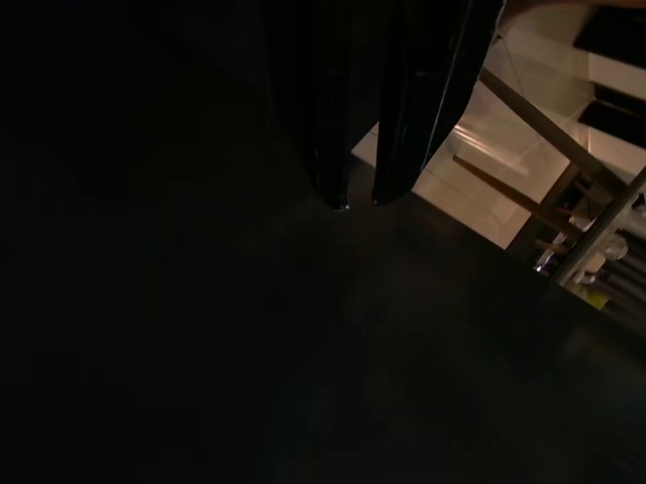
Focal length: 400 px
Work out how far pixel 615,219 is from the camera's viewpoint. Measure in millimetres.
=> 876
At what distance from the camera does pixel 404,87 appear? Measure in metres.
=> 0.072
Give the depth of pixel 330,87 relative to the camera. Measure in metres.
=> 0.070
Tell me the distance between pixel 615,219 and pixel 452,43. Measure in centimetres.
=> 102.5
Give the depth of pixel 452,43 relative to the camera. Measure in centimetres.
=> 6.4
